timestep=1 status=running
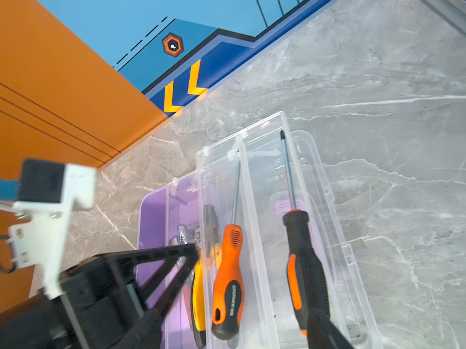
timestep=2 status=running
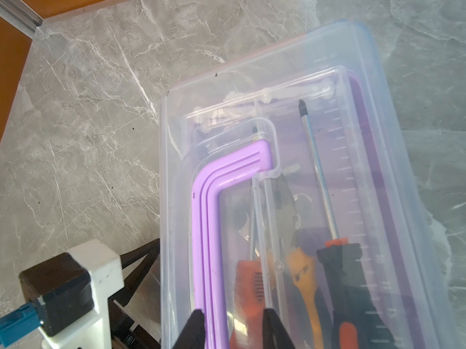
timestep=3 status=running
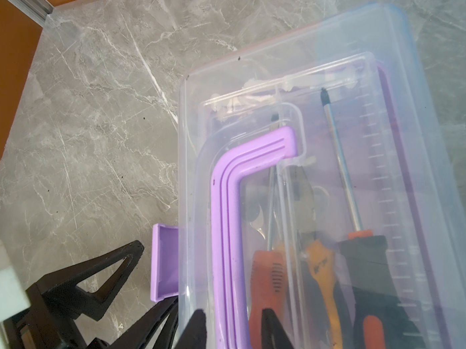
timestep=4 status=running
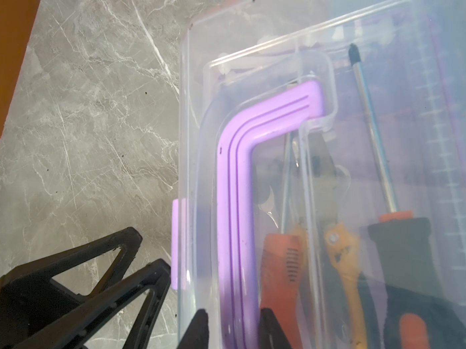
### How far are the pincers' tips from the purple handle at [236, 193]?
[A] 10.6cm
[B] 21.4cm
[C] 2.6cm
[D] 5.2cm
[D] 5.2cm

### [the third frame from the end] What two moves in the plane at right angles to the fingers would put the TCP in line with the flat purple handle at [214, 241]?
0.9cm left, 0.6cm up

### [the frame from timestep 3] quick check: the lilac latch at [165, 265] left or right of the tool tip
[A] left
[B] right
[A] left

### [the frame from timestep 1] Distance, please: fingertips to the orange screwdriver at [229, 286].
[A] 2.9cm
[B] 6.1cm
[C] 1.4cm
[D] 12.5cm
[D] 12.5cm

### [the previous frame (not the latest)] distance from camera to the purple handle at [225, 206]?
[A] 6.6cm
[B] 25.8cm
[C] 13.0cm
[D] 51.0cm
[C] 13.0cm

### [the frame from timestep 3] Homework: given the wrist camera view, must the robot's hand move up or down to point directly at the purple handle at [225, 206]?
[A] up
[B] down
[A] up

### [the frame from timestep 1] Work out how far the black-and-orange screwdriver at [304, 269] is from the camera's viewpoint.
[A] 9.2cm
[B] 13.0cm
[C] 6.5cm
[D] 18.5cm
[D] 18.5cm

